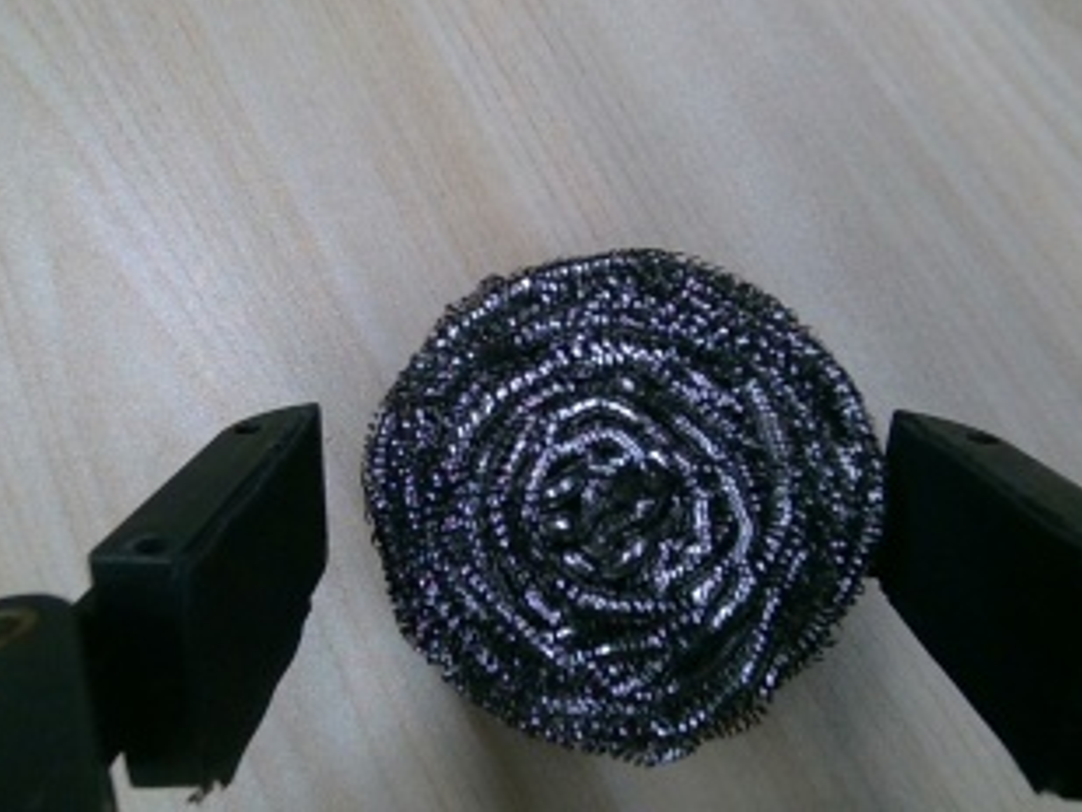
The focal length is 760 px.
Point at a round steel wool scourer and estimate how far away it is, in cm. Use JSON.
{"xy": [625, 488], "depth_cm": 8.4}
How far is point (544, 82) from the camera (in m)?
0.125
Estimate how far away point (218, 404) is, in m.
0.122
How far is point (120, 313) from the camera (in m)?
0.124
